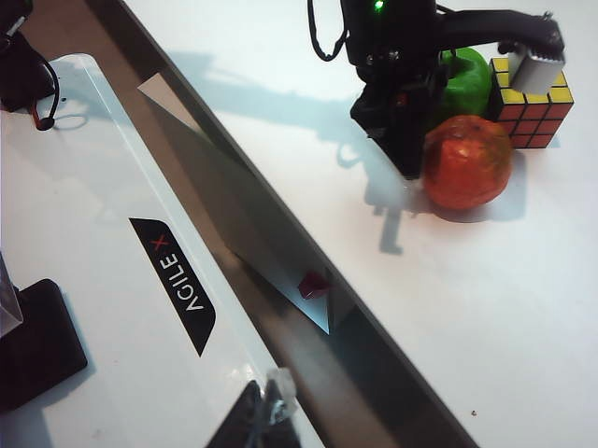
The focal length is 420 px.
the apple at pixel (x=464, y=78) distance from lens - 355 mm
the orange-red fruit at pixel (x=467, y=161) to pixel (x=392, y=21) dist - 120 mm
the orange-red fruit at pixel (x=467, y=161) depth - 320 mm
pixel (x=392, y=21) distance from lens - 258 mm
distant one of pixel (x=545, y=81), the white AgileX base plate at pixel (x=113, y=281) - The white AgileX base plate at pixel (x=113, y=281)
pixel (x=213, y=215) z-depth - 983 mm
